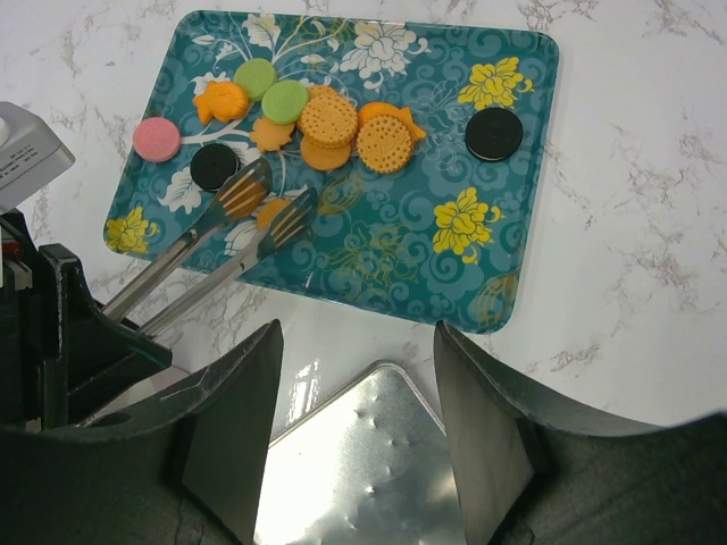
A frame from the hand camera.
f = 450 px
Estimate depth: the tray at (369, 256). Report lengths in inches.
14.8 in
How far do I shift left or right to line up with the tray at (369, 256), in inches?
0.4 in right
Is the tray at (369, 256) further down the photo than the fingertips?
no
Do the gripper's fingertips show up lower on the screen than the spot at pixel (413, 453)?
no
